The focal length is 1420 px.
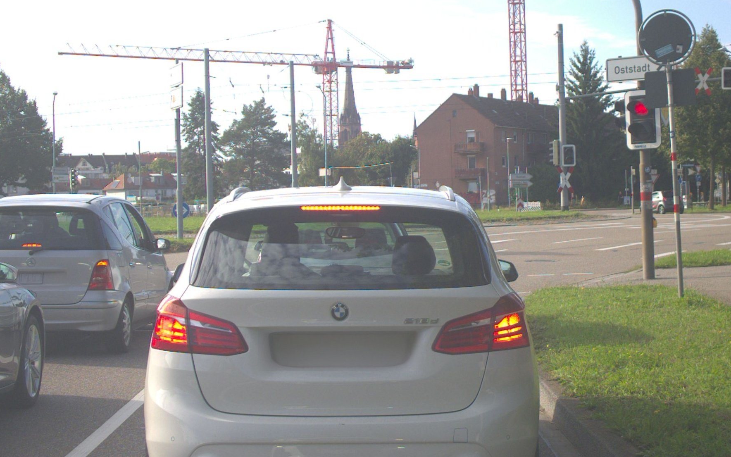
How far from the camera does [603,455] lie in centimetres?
789

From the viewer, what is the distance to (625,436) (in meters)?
8.09

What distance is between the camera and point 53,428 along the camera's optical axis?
30.8 ft

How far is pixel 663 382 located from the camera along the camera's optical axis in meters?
9.83

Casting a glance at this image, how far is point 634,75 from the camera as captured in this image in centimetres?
2376

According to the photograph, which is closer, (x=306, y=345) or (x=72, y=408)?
(x=306, y=345)

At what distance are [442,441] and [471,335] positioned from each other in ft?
1.50

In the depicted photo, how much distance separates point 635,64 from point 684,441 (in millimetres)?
16616

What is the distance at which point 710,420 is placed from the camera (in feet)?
27.6

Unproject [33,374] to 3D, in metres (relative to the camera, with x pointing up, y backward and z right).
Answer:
(-1.02, -9.99, -2.34)

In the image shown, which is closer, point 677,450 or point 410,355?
point 410,355

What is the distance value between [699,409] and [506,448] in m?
3.27

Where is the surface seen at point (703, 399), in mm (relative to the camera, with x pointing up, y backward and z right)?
(-1098, -9146, 2181)

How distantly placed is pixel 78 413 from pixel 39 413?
0.29m

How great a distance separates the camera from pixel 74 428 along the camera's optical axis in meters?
9.49

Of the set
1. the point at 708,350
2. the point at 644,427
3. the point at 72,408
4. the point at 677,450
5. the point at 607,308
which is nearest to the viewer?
the point at 677,450

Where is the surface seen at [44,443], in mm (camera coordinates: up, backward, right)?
(-1331, -8820, -1996)

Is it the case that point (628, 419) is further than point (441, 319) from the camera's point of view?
Yes

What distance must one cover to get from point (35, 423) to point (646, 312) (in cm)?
827

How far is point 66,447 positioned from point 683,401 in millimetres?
3954

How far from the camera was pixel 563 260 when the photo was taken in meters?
30.3

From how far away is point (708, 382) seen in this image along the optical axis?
9.93m

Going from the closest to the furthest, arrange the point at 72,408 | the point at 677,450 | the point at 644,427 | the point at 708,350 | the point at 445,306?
the point at 445,306, the point at 677,450, the point at 644,427, the point at 72,408, the point at 708,350
